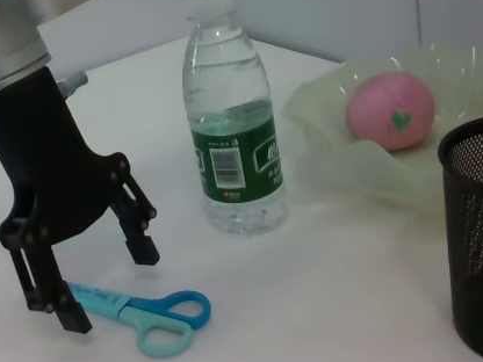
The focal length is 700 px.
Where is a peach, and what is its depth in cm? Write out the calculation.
Location: (389, 110)
Opposite edges: (354, 93), (431, 126)
Apparent size = √((431 − 354)² + (126 − 93)²) = 84 px
Physical size ≈ 6.3 cm
Depth = focal length × physical size / apparent size = 700 × 6.3 / 84 = 52.5 cm
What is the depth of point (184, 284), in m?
0.465
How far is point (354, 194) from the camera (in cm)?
53.1
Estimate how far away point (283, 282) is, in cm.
44.6
